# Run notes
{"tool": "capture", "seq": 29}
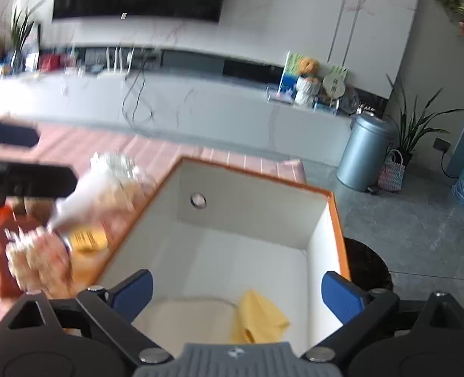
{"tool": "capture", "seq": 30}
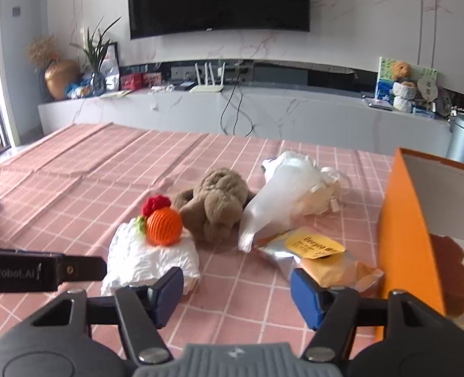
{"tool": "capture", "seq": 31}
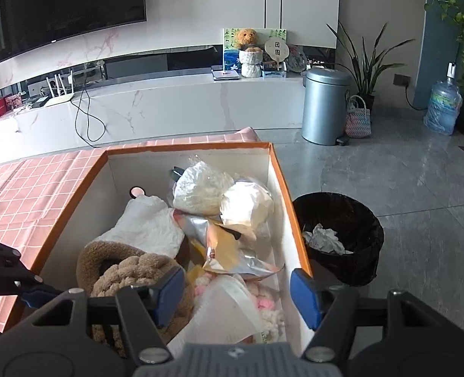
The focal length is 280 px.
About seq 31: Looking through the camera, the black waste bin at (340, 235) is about 74.2 centimeters away.
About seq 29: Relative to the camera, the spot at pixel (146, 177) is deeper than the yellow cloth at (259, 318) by 16.3 centimeters.
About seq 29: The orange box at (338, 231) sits 30.6 centimeters from the camera.
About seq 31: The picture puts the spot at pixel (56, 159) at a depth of 58.6 centimeters.
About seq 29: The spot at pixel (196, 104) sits 158.1 centimeters from the camera.
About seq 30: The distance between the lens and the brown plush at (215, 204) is 30.4 centimeters.
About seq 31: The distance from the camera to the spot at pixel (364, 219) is 67.2 centimeters.
